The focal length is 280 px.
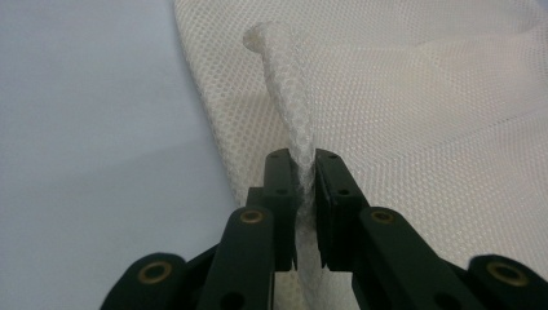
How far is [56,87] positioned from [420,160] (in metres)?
0.214

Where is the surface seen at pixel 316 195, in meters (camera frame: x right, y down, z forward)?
(0.014, 0.014, 0.097)

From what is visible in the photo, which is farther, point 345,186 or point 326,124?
point 326,124

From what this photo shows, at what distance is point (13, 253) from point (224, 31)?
15.3 cm

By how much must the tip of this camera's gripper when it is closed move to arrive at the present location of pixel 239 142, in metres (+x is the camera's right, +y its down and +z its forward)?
(-0.027, -0.014, 0.029)

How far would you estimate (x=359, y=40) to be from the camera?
0.709 ft

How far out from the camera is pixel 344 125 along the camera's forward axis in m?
0.177

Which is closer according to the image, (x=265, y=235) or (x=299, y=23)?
(x=265, y=235)

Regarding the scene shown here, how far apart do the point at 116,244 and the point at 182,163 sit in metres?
0.047

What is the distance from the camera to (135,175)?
0.445ft

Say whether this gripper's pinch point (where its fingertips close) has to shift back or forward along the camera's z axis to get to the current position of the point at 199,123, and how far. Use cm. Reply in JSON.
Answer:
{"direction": "forward", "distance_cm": 3.9}

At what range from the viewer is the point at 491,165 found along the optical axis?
0.650 ft

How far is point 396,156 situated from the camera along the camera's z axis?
17.9 centimetres

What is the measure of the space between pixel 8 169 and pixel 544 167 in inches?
13.00

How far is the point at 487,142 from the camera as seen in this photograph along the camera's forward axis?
0.206 metres

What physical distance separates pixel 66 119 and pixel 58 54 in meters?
0.039

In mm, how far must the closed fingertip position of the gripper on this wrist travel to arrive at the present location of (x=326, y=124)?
71

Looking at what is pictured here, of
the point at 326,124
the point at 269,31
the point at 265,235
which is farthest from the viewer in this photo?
the point at 326,124

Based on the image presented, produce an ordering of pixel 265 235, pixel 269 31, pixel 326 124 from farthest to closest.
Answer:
pixel 326 124 > pixel 269 31 > pixel 265 235

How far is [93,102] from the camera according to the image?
0.143 metres

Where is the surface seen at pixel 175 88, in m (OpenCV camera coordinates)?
(-0.056, -0.038, 0.158)

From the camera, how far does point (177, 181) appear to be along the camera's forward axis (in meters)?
0.140

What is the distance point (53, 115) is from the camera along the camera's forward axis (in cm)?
13.6

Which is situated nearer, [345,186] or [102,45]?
[345,186]

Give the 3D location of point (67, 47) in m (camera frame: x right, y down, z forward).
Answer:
(-0.111, -0.058, 0.150)

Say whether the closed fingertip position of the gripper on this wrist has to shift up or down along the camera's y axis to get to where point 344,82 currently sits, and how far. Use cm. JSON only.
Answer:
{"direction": "up", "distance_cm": 5.7}

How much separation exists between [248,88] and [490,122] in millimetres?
189
